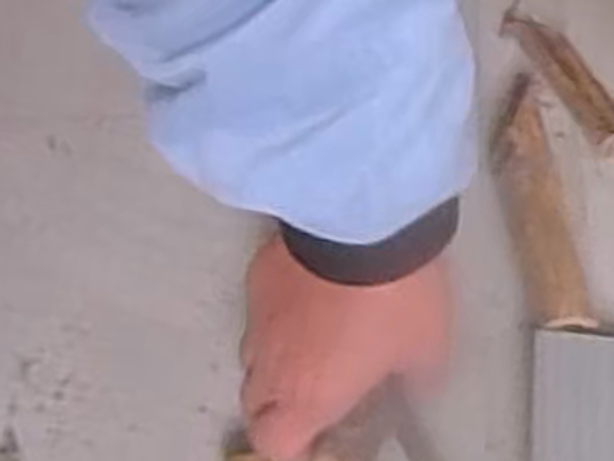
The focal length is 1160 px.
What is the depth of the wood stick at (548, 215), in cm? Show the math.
Edge pixels: (516, 75), (582, 329)
True size ≈ 13.3 cm
Size in the image = √((582 − 516)² + (329 − 75)²) = 262 px
Distance = focal length × true size / size in the image = 1160 × 13.3 / 262 = 58.9 cm
